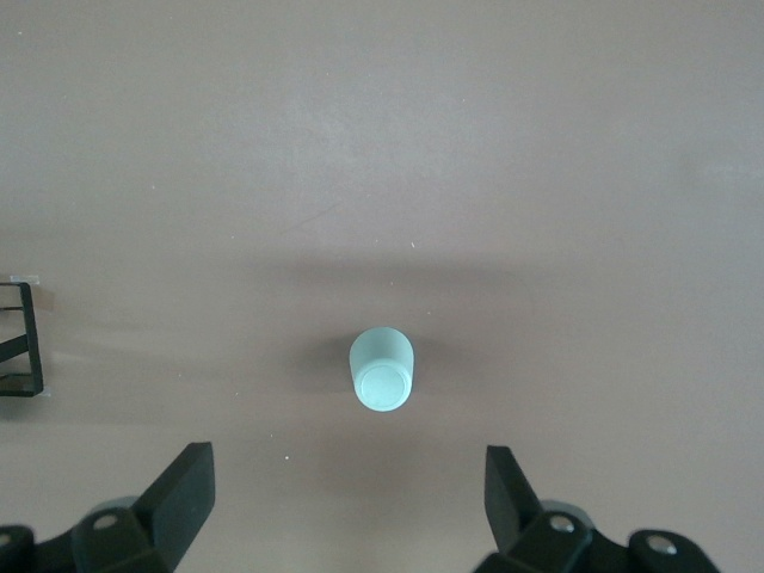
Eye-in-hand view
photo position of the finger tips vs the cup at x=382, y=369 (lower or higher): Lower.
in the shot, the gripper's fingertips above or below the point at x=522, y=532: Above.
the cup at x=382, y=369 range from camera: 18 inches.
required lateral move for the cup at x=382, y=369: Right.
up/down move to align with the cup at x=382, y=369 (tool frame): Down by 2 inches.
